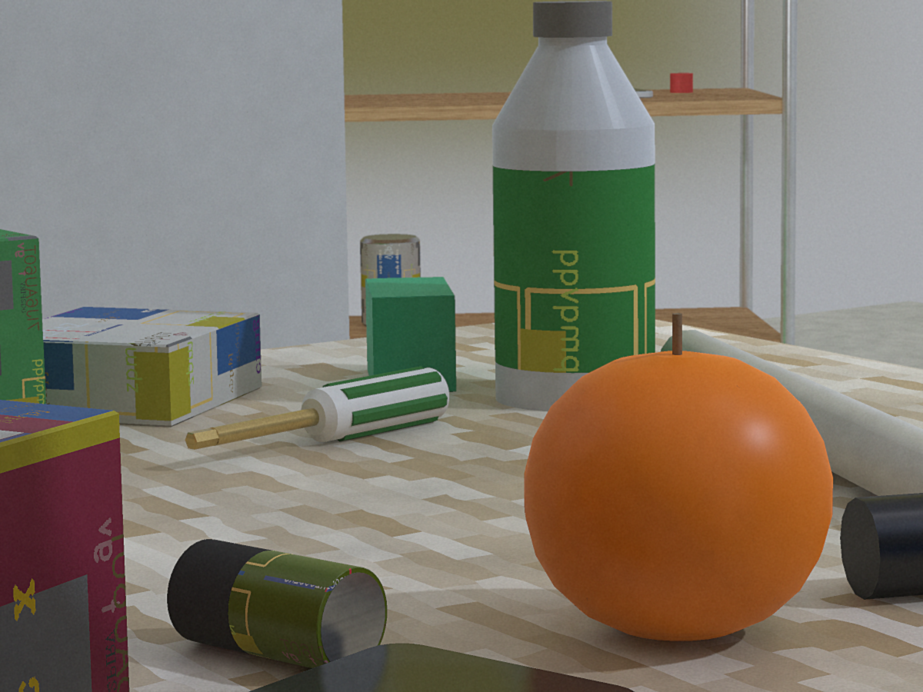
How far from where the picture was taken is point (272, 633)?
0.569 metres

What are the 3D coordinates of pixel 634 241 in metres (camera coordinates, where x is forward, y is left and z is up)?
(0.897, -0.065, 0.039)

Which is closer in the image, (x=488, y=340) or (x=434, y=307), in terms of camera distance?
(x=434, y=307)

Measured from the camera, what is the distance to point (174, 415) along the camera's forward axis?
883 mm

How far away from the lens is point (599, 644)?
0.593 m

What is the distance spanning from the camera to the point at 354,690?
1.741 feet

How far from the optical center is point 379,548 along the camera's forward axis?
69.4 cm

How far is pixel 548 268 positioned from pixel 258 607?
34.4 cm

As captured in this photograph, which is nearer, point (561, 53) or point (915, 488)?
point (915, 488)

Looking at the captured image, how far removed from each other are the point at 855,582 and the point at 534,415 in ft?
0.894

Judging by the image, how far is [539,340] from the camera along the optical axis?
89.8 centimetres

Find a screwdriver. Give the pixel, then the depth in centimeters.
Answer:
(347, 410), 84.2 centimeters

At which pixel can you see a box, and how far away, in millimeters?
(151, 361), 878 millimeters

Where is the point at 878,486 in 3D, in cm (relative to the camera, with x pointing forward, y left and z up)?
(72.7, -12.7, -4.3)

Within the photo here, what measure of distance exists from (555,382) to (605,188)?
0.075m

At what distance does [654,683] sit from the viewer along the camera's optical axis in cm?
56.1

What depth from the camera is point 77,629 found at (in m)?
0.527

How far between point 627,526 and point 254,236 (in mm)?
810

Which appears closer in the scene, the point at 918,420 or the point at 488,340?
the point at 918,420
